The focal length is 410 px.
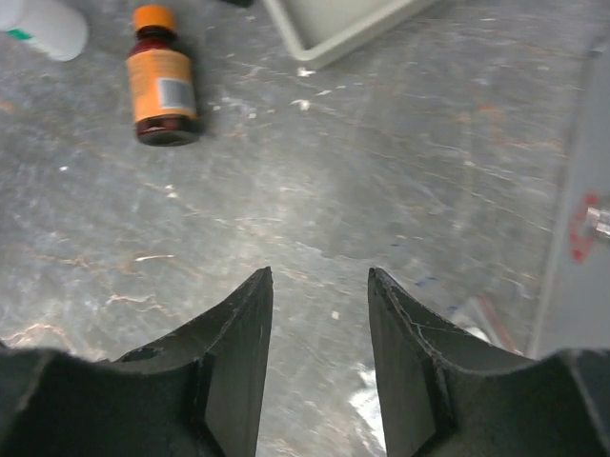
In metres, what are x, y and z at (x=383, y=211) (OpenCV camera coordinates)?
(0.057, -0.012, 0.294)

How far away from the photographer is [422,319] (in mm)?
94

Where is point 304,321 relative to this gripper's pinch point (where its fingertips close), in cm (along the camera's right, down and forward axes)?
(-0.5, 5.2, 15.8)

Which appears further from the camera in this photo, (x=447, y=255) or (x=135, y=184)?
(x=135, y=184)

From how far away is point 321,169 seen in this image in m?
0.31

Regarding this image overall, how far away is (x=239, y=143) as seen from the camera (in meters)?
0.33

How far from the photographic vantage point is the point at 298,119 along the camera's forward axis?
313mm

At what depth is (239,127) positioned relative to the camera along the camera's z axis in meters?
0.33

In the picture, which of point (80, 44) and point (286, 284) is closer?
point (286, 284)

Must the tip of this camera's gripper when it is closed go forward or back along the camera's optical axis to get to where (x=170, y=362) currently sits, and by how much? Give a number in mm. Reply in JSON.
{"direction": "back", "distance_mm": 83}

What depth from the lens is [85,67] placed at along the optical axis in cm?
36.5

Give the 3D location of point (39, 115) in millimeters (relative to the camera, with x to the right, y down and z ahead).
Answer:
(-237, -101, 377)

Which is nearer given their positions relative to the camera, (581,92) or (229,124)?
(581,92)

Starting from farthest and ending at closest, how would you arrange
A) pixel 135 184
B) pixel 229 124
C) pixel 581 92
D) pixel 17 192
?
1. pixel 17 192
2. pixel 135 184
3. pixel 229 124
4. pixel 581 92

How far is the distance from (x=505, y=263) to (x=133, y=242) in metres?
0.29

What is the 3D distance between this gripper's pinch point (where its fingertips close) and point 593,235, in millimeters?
156

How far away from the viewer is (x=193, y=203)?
0.33 meters

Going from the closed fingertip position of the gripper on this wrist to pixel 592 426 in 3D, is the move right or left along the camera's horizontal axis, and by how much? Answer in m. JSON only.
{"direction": "right", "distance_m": 0.016}

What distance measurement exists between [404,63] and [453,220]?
11.8 centimetres

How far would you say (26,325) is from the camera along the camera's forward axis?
1.228 feet

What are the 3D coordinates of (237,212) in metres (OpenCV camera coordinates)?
(-0.052, -0.012, 0.324)

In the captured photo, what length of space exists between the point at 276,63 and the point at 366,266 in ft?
0.56

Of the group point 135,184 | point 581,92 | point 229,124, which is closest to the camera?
point 581,92

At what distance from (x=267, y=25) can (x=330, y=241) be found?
17.6cm

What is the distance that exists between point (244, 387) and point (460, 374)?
5.9 cm

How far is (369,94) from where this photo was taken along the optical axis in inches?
11.78
